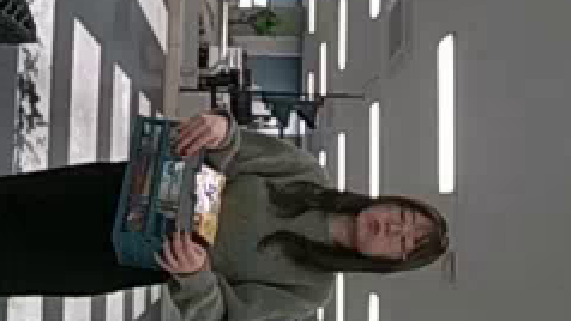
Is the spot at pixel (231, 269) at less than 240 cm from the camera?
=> yep
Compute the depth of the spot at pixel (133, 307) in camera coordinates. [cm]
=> ~476 cm
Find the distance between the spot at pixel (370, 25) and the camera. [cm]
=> ~728 cm
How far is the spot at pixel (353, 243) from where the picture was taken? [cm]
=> ~135 cm
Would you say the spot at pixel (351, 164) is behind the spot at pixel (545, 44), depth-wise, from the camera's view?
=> yep
